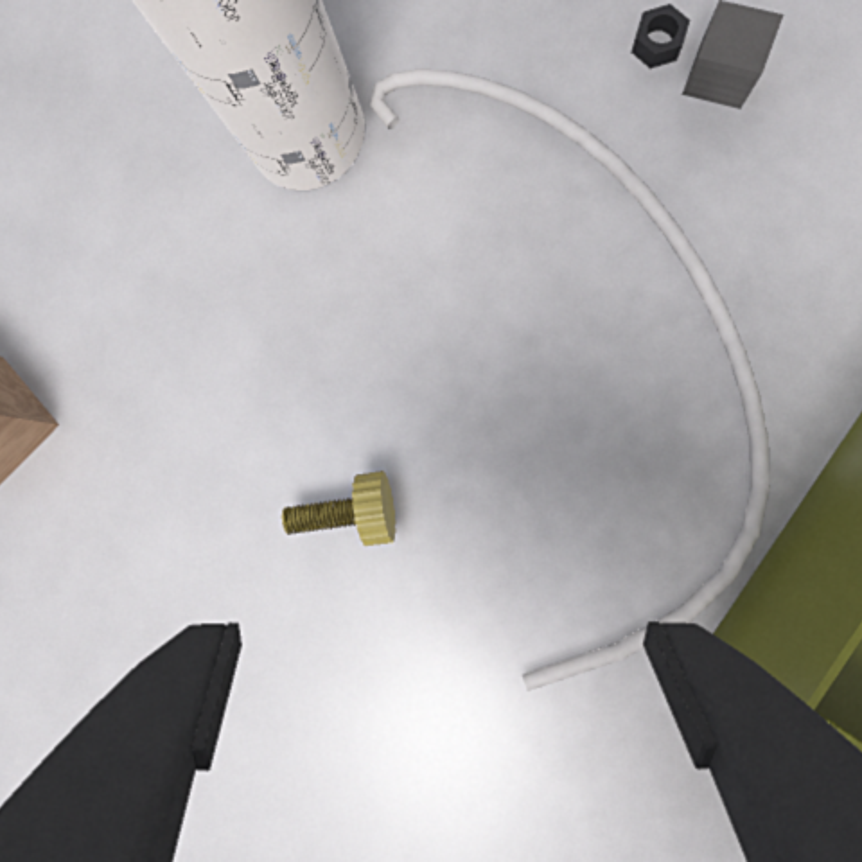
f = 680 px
Fingertips: closer than 200 mm to the nut?
Answer:
no
Tell me how to nudge the arm so it's aiming right at the can at x=270, y=81.
Answer:
left: 50 mm and up: 91 mm
Would a 400 mm advance of the TCP along its approach vector fall short of the can at x=270, y=81?
Answer:
no
Quick check: fingertips to the bolt, along the approach axis, how far?
Answer:
~114 mm
sideways and vertical correction to aim the gripper at the cube at x=731, y=54?
Answer:
right: 119 mm and up: 99 mm
How far are you from point x=435, y=593? Measure from the fingertips.
Answer:
~148 mm
